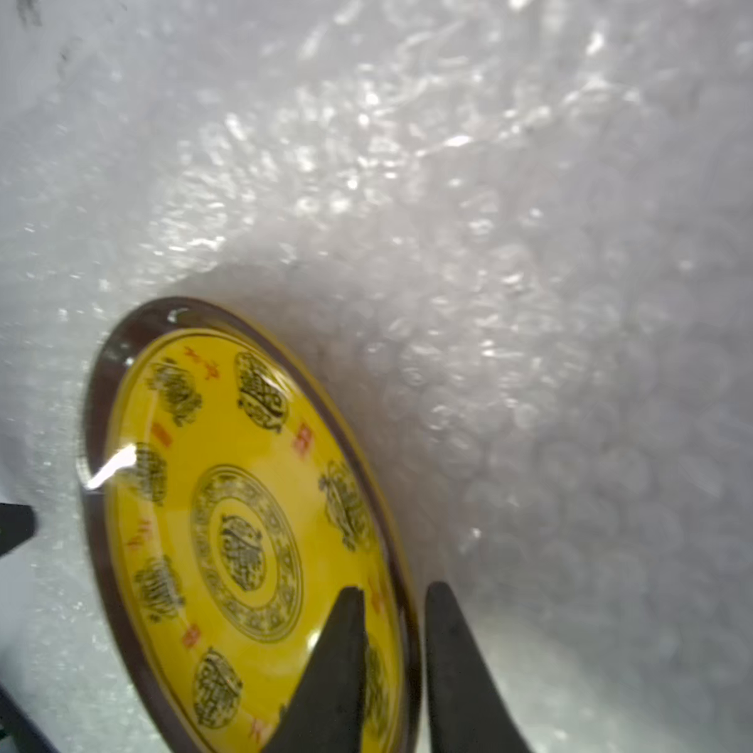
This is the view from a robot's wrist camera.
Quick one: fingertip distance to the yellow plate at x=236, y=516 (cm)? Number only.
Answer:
7.0
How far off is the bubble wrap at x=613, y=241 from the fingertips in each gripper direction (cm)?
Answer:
right by 4.2, up by 7.3, forward by 2.2
